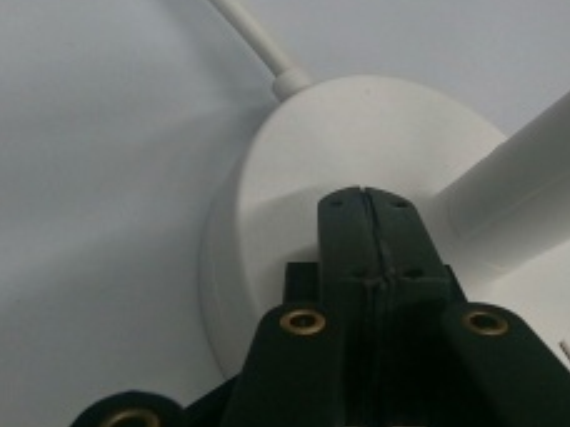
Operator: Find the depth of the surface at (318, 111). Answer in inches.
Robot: 5.0in
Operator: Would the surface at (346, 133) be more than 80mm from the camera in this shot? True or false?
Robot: true
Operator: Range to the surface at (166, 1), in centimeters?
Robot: 16.6cm
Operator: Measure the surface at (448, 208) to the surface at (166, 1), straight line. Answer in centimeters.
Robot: 11.6cm
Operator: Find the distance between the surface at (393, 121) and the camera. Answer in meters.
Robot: 0.136m
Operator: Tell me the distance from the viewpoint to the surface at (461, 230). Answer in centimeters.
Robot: 9.3cm
